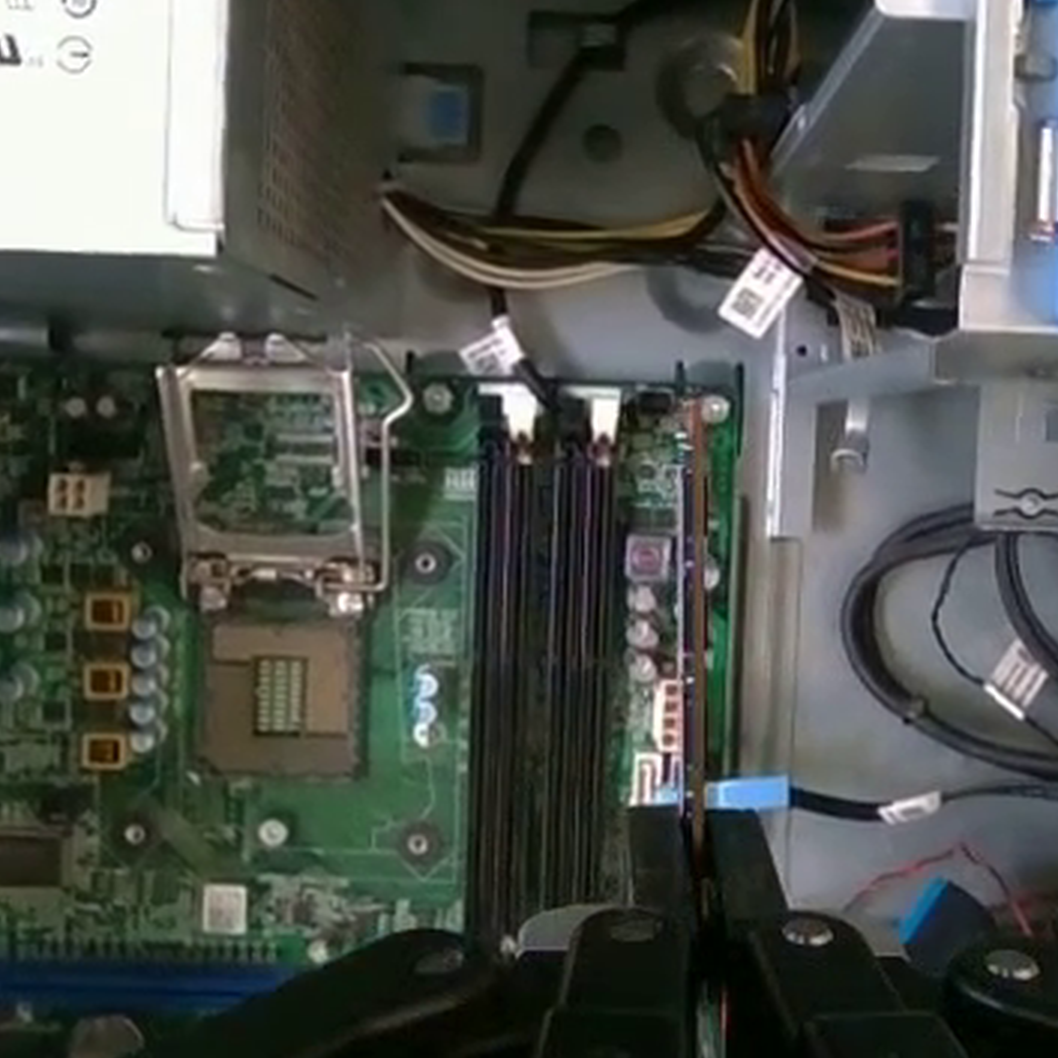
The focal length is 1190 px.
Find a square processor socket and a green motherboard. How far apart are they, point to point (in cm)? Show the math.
Square processor socket: pixel (283, 717), depth: about 31.1 cm
Green motherboard: pixel (148, 765), depth: about 31.1 cm
Offset in the image plane: about 3.8 cm
Depth offset = 31.1 - 31.1 = 0.0 cm
Distance = sqrt(offset in the image plane^2 + depth offset^2) = sqrt(3.8^2 + 0.0^2) = 3.8 cm
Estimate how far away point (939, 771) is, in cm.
32.9
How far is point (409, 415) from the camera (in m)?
0.309
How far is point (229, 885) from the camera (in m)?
0.313
